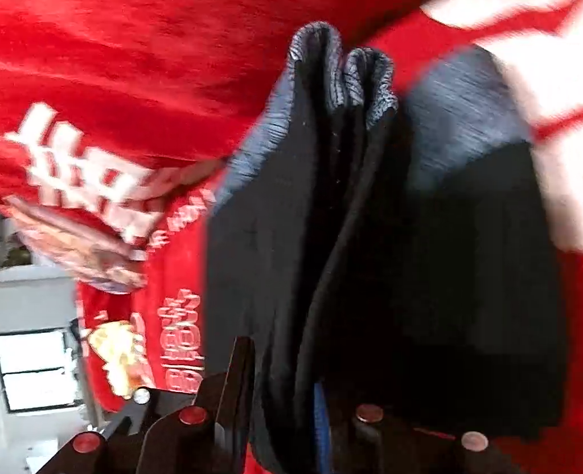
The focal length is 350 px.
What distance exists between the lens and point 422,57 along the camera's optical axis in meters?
0.193

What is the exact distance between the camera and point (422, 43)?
19.1 cm

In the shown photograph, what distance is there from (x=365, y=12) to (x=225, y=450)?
236mm

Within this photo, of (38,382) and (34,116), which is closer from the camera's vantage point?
(34,116)

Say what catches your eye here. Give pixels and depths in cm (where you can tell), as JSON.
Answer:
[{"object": "pants", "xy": [466, 281], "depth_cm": 12.6}, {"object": "window", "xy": [33, 372]}]

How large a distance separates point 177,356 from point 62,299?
9.613ft

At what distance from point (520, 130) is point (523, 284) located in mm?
60

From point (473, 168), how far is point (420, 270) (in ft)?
0.158

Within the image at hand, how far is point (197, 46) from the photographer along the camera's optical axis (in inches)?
8.54

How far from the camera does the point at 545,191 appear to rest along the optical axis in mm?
128

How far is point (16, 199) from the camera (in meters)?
0.540

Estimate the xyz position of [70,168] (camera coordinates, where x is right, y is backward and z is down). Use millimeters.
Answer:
(-334, -454, -109)

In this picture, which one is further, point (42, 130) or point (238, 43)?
point (42, 130)

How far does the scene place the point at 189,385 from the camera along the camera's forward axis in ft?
1.658

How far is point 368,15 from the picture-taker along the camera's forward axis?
193 mm

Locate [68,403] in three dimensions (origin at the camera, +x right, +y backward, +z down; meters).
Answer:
(-2.227, -2.726, 1.642)

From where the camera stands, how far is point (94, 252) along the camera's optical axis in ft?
2.176

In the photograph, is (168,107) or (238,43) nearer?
(238,43)
